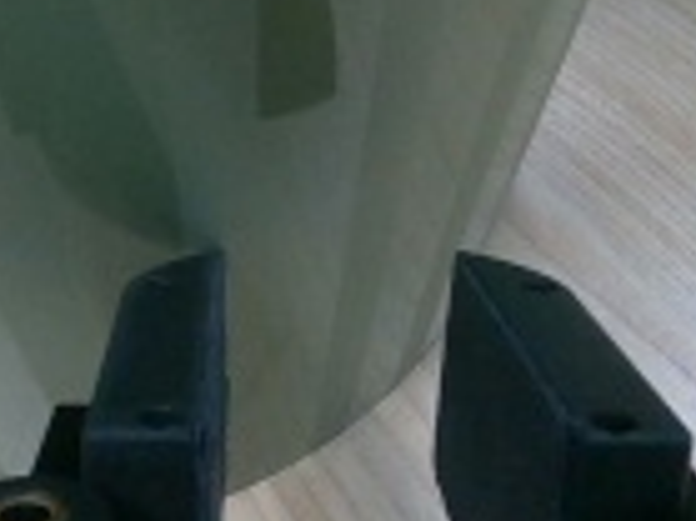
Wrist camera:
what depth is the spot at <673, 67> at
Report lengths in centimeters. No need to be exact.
Maybe 23 centimeters.
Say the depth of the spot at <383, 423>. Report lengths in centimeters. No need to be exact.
That's 18 centimeters.
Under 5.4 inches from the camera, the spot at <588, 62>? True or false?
False.
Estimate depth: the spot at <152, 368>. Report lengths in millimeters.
I'd say 81 millimeters.
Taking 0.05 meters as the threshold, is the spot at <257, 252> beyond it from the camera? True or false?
True.
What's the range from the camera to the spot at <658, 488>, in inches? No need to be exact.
The spot at <658, 488> sits about 3 inches away.
